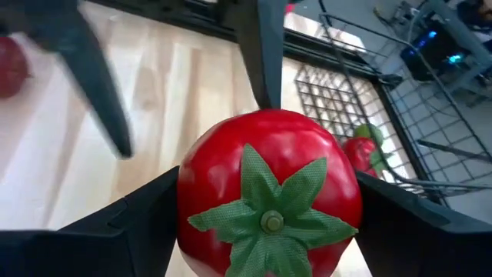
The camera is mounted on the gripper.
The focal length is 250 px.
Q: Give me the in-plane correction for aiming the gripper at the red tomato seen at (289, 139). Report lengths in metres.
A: right 0.003 / up 0.028
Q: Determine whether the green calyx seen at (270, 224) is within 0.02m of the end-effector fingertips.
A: No
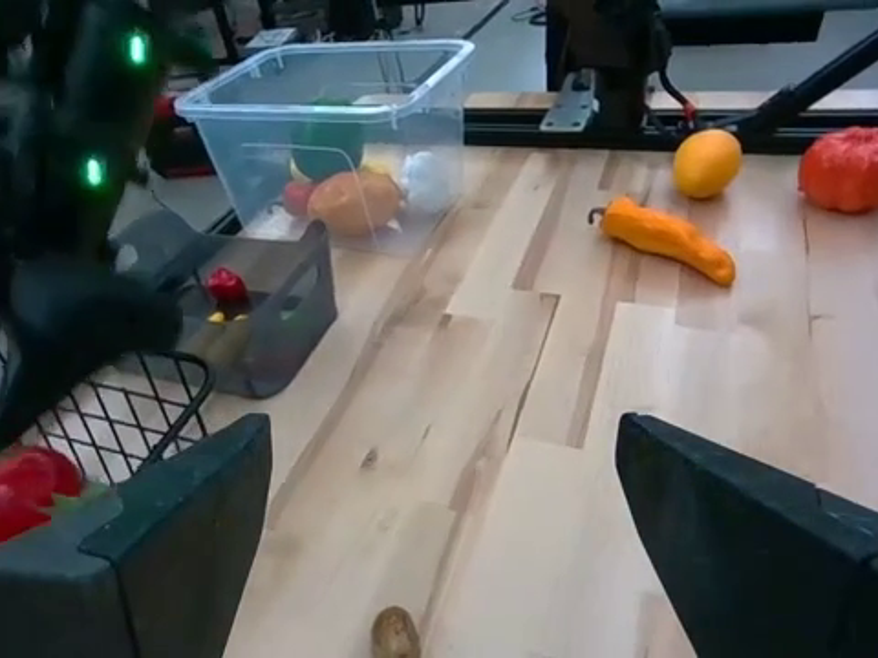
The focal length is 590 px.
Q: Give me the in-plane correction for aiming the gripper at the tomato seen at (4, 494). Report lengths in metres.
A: left 0.228 / down 0.141
